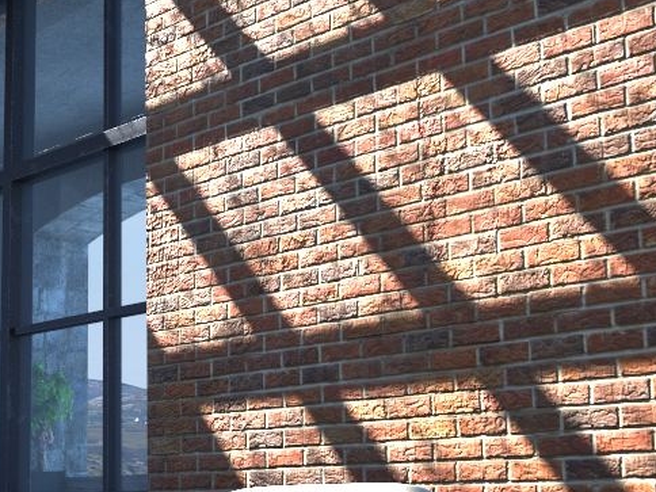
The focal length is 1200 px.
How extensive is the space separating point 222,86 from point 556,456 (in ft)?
6.48

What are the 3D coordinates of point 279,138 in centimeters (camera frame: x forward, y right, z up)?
(421, -17, 37)

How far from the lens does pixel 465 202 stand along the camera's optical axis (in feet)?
11.7

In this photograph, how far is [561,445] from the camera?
3.23 metres

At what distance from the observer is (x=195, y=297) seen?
4462 millimetres

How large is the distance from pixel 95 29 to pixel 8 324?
5.11 feet

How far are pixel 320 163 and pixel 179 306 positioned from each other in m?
0.87

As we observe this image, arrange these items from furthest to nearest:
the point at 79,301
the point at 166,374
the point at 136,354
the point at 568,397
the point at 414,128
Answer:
the point at 79,301
the point at 136,354
the point at 166,374
the point at 414,128
the point at 568,397

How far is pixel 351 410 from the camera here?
3.82 m

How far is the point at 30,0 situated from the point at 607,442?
4.51 metres

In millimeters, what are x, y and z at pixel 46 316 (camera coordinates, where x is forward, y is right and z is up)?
(6102, -1398, -353)

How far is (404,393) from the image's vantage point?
144 inches

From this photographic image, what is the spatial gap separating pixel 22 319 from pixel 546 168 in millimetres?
3674

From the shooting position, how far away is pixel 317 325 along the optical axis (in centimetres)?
398

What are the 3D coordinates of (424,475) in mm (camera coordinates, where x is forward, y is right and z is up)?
(3575, 290, -686)

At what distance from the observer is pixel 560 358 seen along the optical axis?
327cm

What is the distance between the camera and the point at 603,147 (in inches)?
127

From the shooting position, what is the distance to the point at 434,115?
3702 millimetres

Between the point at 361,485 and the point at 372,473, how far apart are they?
6.36 feet

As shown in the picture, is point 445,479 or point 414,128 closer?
point 445,479

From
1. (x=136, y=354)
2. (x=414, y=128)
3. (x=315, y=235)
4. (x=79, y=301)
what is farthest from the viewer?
(x=79, y=301)

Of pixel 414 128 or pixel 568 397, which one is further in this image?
pixel 414 128

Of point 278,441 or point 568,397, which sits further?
point 278,441
